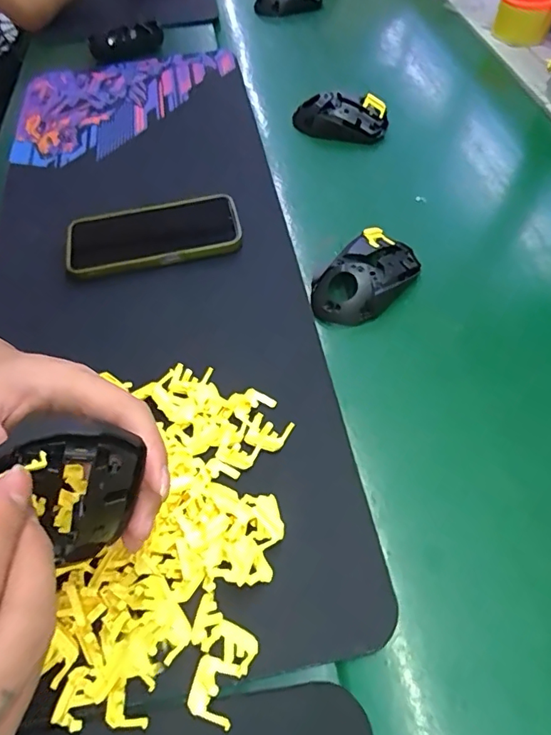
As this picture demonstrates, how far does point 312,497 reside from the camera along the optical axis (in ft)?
1.12

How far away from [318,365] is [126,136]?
16.34 inches

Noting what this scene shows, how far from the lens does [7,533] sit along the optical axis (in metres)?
0.16

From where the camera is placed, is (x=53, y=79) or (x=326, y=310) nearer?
(x=326, y=310)

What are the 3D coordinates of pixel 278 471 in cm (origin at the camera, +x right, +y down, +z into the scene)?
(0.2, 7.3, 35.3)

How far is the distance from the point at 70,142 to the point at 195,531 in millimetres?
523

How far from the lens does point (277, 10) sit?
81.7 centimetres

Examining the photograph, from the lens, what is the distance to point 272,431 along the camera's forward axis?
0.36 metres

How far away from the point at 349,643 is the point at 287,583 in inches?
1.90

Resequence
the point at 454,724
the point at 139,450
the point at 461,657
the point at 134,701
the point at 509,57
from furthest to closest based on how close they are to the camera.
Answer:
1. the point at 509,57
2. the point at 461,657
3. the point at 454,724
4. the point at 134,701
5. the point at 139,450

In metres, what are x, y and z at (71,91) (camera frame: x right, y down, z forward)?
(-0.282, -0.380, 0.690)

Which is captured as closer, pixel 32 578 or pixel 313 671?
pixel 32 578

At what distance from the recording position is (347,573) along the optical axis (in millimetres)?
315

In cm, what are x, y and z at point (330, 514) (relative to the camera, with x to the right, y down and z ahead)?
(3.7, 9.9, 33.7)

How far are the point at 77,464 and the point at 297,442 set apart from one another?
0.614ft

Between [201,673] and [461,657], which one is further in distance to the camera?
[461,657]

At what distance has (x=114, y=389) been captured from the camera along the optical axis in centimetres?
25.1

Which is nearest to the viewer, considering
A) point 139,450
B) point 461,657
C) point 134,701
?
point 139,450

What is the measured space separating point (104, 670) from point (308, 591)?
0.405 feet

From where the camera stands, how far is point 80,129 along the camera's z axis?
2.068ft

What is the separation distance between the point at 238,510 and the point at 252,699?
10.2 centimetres

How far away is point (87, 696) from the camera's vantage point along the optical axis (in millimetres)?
275

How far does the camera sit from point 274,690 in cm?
27.8
